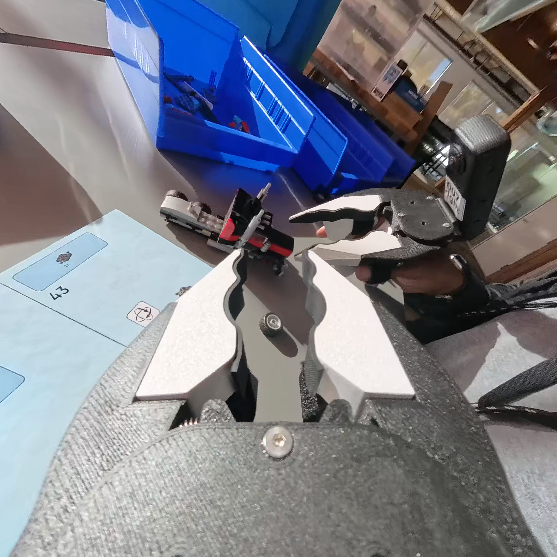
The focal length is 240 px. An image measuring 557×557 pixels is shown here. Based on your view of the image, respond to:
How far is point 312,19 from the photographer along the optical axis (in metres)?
0.465

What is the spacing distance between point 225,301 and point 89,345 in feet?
0.351

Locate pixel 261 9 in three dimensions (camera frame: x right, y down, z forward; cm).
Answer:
(-3.2, -51.1, 45.6)

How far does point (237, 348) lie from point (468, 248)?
6077mm

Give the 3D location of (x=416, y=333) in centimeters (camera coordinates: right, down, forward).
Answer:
(18.7, 7.4, 32.6)

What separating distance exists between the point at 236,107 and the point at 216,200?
11.31 inches

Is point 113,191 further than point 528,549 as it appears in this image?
Yes

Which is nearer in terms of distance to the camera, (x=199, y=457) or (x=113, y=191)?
(x=199, y=457)

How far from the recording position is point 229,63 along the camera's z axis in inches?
18.03

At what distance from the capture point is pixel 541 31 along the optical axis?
4.476 metres

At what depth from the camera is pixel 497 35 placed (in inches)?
181.00

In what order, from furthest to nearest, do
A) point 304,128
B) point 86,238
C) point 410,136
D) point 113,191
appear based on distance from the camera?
point 410,136 > point 304,128 > point 113,191 > point 86,238

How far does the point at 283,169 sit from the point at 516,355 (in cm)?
40.8

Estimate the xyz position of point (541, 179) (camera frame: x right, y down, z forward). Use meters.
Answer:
(4.850, -1.841, 4.477)

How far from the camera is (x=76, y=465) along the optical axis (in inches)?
1.97

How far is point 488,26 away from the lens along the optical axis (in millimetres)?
4070

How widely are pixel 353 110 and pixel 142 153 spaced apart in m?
0.692

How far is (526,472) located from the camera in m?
0.173

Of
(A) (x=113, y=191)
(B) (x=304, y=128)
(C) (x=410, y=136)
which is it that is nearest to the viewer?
(A) (x=113, y=191)

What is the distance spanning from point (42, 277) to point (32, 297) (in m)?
0.015

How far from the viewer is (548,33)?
446.9 cm

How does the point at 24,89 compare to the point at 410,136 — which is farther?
the point at 410,136

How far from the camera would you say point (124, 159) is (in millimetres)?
247
